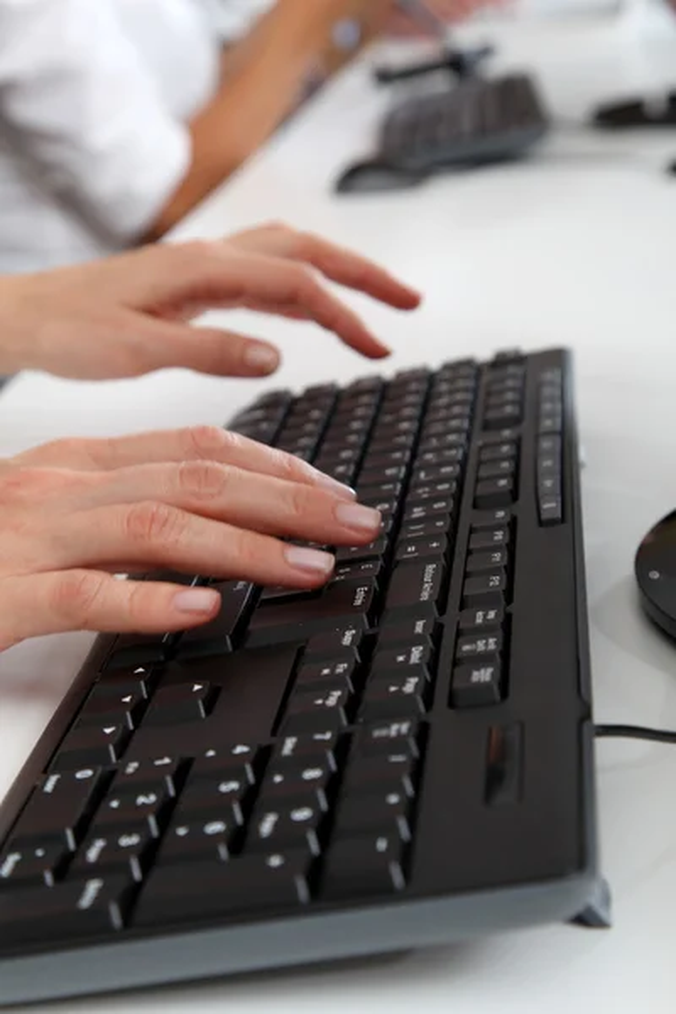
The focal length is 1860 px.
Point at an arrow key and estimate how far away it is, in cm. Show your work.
Position in the image: (181, 703)
Opposite edges: (146, 715), (217, 692)
Apparent size = sqrt((217 - 146)**2 + (715 - 692)**2) = 75 px
True size ~ 1.5 cm
Distance = focal length * true size / apparent size = 1860 * 1.5 / 75 = 37.2 cm
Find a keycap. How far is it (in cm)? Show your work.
Position in the image: (223, 889)
Opposite edges: (137, 906), (308, 874)
Apparent size = sqrt((308 - 137)**2 + (906 - 874)**2) = 174 px
True size ~ 3.0 cm
Distance = focal length * true size / apparent size = 1860 * 3.0 / 174 = 32.1 cm
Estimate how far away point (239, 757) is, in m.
0.349
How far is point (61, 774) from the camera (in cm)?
36.0
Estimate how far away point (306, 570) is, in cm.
39.7
